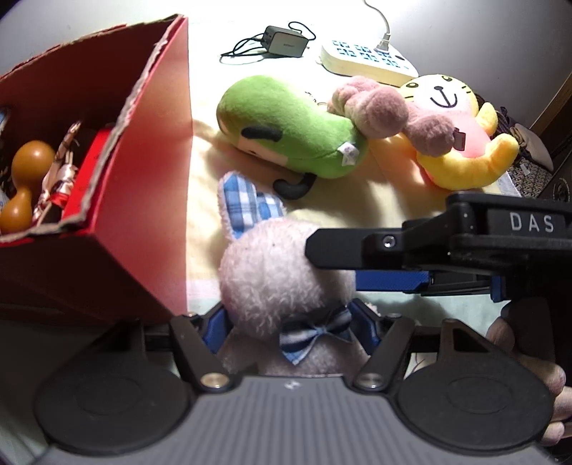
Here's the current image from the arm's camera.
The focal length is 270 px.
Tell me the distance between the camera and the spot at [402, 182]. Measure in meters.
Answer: 0.259
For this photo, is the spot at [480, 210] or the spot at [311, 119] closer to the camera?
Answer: spot at [480, 210]
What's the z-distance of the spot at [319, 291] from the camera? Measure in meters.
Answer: 0.115
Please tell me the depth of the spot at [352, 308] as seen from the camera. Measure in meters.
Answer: 0.122
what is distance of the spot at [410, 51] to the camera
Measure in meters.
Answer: 0.548
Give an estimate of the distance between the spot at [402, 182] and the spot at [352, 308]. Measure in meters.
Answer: 0.185
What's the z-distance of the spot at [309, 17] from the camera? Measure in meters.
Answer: 0.453
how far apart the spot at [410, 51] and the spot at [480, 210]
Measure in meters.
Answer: 0.742
